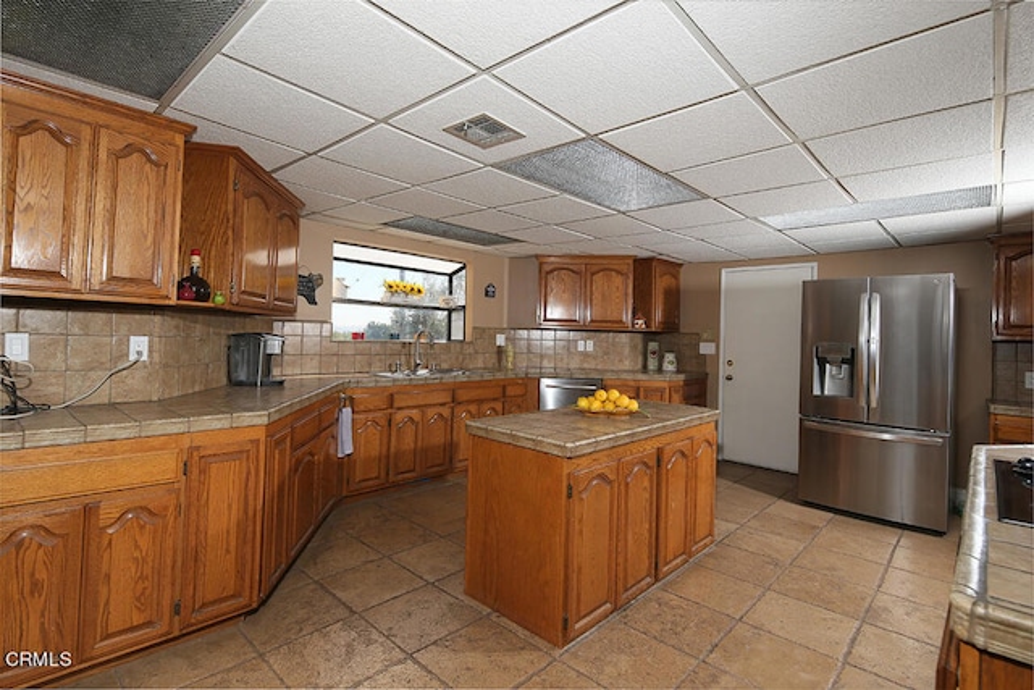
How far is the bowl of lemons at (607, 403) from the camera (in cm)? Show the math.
Opposite edges: (575, 402), (638, 402)
Real size ≈ 33.7 cm
Size in the image = 638 − 575 = 63 px
Focal length ≈ 500 px
Distance = focal length × real size ÷ size in the image = 500 × 33.7 ÷ 63 = 267.5 cm
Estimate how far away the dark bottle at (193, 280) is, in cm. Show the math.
Opposite edges: (194, 248), (194, 302)
Real size ≈ 25.3 cm
Size in the image = 302 − 248 = 54 px
Distance = focal length × real size ÷ size in the image = 500 × 25.3 ÷ 54 = 234.3 cm
